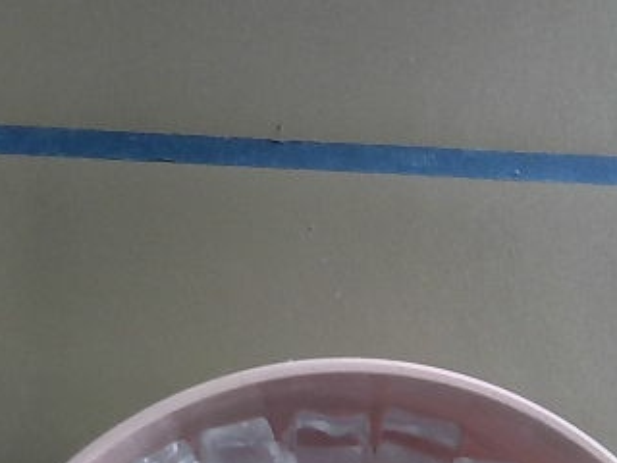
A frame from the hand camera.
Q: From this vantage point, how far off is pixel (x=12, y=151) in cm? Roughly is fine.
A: 31 centimetres
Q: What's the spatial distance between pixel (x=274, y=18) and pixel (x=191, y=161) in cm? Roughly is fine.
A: 6 centimetres
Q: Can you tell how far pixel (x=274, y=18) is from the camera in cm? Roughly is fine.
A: 32 centimetres
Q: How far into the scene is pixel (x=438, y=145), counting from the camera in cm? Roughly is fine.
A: 32 centimetres
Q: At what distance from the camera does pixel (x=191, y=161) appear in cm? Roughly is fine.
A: 32 centimetres
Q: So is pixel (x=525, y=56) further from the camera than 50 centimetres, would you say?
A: No
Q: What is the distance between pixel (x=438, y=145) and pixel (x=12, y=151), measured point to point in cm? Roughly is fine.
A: 15 centimetres
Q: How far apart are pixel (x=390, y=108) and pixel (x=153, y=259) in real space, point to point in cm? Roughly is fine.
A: 10 centimetres
